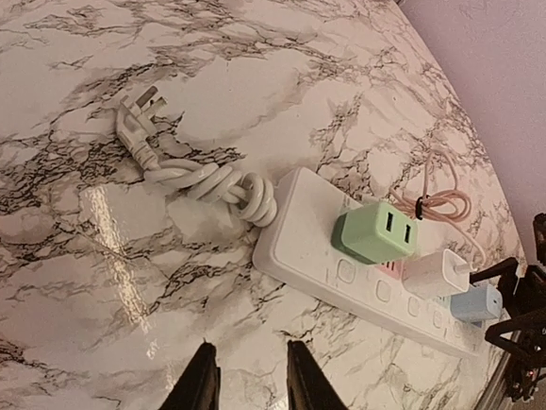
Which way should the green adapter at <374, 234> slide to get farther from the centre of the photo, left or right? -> Right.
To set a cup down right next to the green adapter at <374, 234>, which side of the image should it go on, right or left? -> Right.
